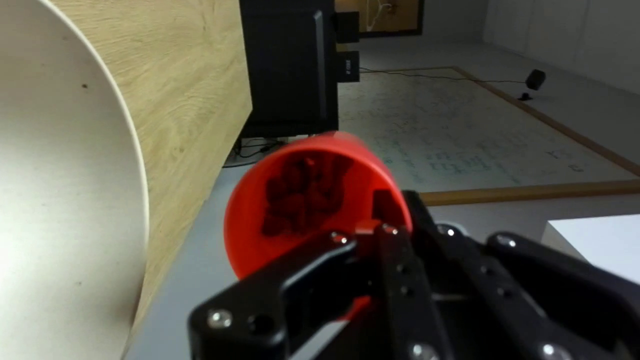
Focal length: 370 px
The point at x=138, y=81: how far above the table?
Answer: 0.0 cm
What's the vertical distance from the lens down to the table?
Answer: 15.8 cm
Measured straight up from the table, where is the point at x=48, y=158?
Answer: 3.9 cm
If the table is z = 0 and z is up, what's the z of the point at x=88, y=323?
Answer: 5.6 cm
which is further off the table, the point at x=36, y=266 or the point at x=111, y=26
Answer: The point at x=36, y=266
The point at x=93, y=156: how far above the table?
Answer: 5.5 cm
